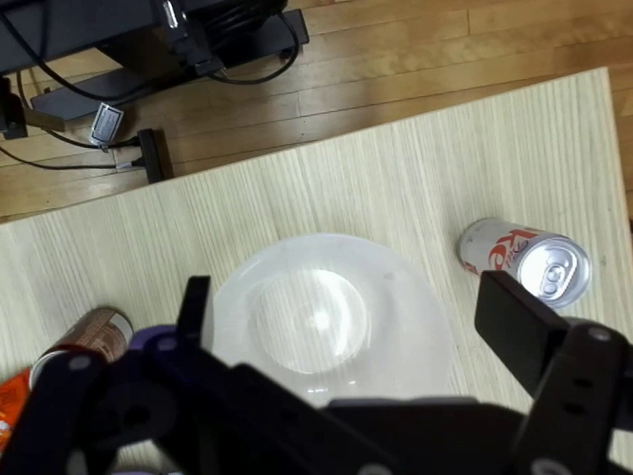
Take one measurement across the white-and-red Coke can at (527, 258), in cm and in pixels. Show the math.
Actual size: about 11.0 cm
Opposite edges: (464, 230), (588, 285)
Size in the image = sqrt((588 - 464)^2 + (285 - 230)^2) = 136 px
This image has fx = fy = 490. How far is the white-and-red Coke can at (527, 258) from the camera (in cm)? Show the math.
Distance from the camera = focal length * actual size / size in the image = 490 * 11.0 / 136 = 39.6 cm
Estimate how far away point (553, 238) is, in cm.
35.4
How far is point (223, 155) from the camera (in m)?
1.178
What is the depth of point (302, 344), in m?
0.475
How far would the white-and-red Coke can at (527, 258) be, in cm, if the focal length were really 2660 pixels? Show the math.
Distance from the camera = focal length * actual size / size in the image = 2660 * 11.0 / 136 = 215.1 cm
